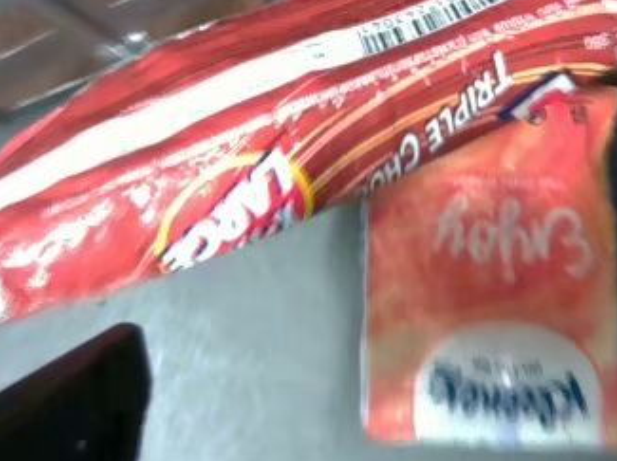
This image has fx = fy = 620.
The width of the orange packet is 1.9 in.
